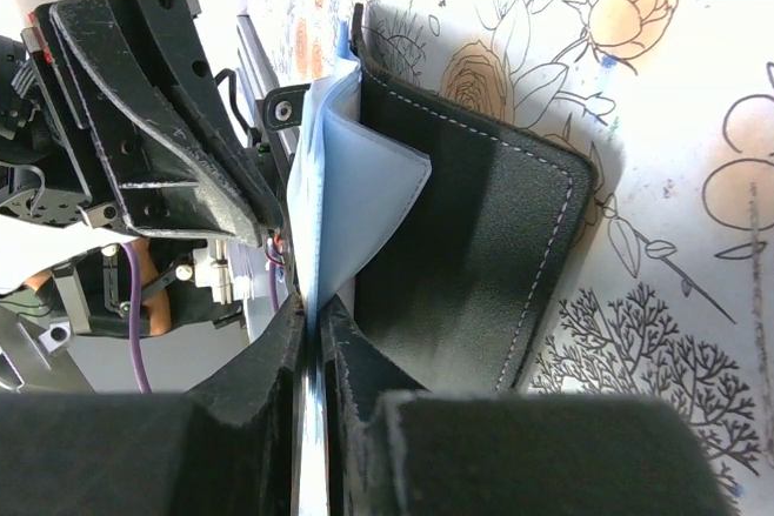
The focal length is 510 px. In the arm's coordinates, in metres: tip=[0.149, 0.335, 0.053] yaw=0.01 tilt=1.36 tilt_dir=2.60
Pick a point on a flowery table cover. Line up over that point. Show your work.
Flowery table cover: at (632, 52)
Where the gripper would land: (406, 291)
Error right in the image ~ 0.050 m
Error up in the image ~ 0.068 m
Image right, in the arm's axes = (cos(yaw), sin(yaw)) = (cos(0.01), sin(0.01)) = (1.000, 0.010)
Image up, in the arm's axes = (-sin(yaw), cos(yaw)) = (-0.010, 1.000)
Move = error right * image right + error up * image up = 0.050 * (1.000, 0.010) + 0.068 * (-0.010, 1.000) = (0.049, 0.069) m
Goal = tip + move = (0.149, 0.335) + (0.049, 0.069) = (0.198, 0.404) m
Length of the move = sqrt(0.049**2 + 0.069**2) = 0.085 m
Lined up already (within 0.02 m)? 0.085 >= 0.02, so no
